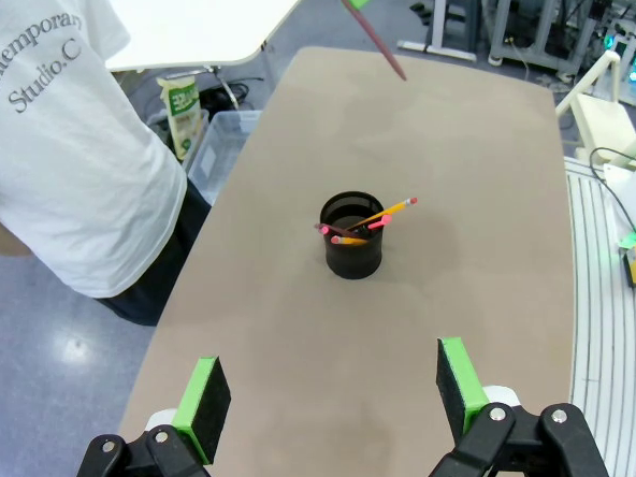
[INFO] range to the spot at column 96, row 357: 1.49 m
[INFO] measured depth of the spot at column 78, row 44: 0.46 m
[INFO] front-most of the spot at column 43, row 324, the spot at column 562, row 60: the spot at column 43, row 324
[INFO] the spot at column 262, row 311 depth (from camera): 0.54 m
